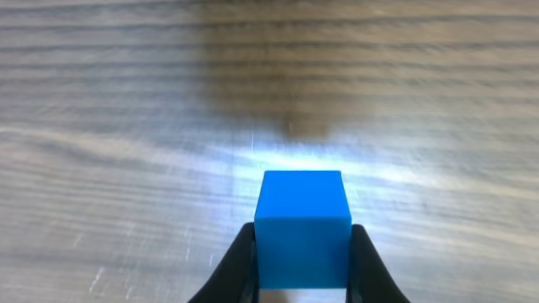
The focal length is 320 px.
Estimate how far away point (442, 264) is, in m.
0.175
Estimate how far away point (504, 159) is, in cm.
15.2
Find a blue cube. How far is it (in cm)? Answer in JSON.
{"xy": [301, 219], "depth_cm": 8.3}
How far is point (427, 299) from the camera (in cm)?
18.4
